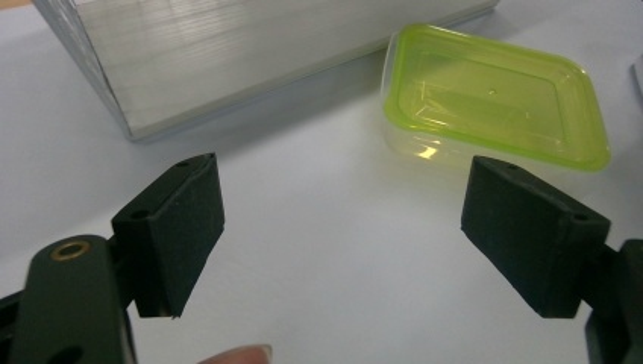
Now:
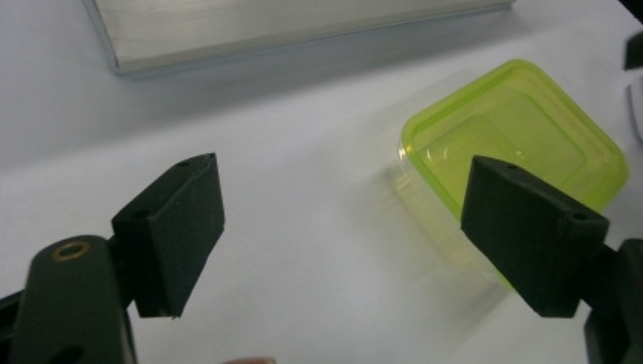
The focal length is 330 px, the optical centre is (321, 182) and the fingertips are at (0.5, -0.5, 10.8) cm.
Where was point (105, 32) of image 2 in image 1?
[118, 108]
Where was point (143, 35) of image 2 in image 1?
[150, 104]
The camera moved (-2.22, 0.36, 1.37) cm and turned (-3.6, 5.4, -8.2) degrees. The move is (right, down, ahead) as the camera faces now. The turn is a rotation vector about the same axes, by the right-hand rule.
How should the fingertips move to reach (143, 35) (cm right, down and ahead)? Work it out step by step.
Same point in image 1: (150, 104)
Lens distortion: small
Corrected for the turn = (150, 104) rotated by (3.6, -5.4, 8.2) degrees = (120, 49)
Disparity in x = 120 - 143 = -23 px
Pixels from centre = 120 - 321 = -201 px
Depth = (focal length * move right - pixels from centre * move ahead) / disparity = (330 * (-2.22) - (-201) * 1.37) / (-23) = (-732.6 - (-275.37)) / (-23) = -457.23 / (-23) = 19.9 cm
Right of the camera ≈ -10.9 cm
Down from the camera ≈ -8.9 cm
Offset = (right, down, depth) - fingertips = (-10.9, -8.9, 19.9) - (0.5, -0.5, 10.8) = (-11.4, -8.4, 9.1) cm
Is that point where the fingertips would close? no
